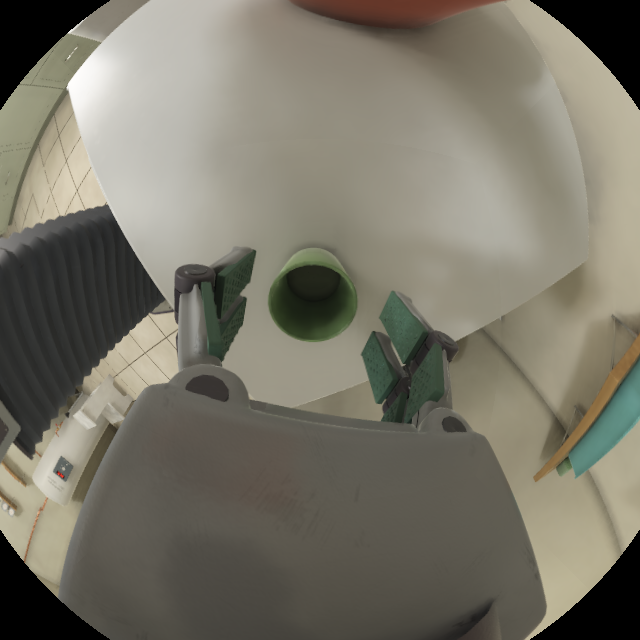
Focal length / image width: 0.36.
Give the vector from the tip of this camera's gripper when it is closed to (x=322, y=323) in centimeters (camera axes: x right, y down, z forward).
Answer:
(0.5, 0.5, 5.0)

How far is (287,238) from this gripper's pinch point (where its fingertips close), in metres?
0.09

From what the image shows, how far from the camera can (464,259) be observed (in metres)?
0.19

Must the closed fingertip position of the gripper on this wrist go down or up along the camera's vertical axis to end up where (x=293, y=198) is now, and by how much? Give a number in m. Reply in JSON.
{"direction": "up", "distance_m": 0.096}

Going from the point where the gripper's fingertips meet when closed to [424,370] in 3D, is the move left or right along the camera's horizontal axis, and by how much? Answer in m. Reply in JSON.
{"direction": "right", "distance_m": 0.044}

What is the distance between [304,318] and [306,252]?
0.172 ft

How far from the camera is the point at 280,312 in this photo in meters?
0.17

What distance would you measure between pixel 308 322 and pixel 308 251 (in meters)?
0.06

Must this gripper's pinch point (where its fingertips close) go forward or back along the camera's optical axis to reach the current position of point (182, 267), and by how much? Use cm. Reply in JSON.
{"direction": "back", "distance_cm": 5.5}

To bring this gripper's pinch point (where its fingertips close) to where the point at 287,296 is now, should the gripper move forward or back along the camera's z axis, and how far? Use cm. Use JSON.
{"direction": "forward", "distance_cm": 6.1}

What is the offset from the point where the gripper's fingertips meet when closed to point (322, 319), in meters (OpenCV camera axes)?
(0.005, 0.002, 0.055)

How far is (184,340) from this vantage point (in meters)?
0.05

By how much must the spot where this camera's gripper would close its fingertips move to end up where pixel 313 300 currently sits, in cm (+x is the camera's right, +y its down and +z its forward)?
(-0.3, -1.6, 8.0)

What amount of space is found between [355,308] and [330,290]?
0.06m

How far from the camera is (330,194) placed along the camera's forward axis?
167 mm

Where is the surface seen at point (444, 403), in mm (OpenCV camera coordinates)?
(39, 26, 61)

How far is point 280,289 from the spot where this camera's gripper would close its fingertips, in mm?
57

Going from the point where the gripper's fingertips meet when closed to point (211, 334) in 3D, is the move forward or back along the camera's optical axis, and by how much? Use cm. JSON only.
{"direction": "back", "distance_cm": 7.8}

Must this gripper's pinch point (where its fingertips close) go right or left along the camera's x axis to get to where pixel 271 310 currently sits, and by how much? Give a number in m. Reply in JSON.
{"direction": "left", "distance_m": 0.029}

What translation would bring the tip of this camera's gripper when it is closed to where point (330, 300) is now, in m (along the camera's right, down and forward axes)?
(0.012, -0.015, 0.072)
